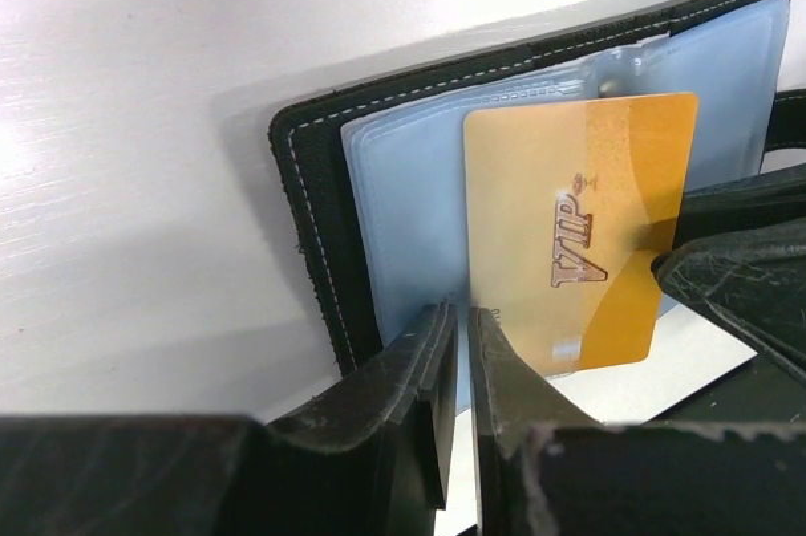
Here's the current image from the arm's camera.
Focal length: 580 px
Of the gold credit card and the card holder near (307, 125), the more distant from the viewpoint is the gold credit card.
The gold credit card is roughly 0.06m across.
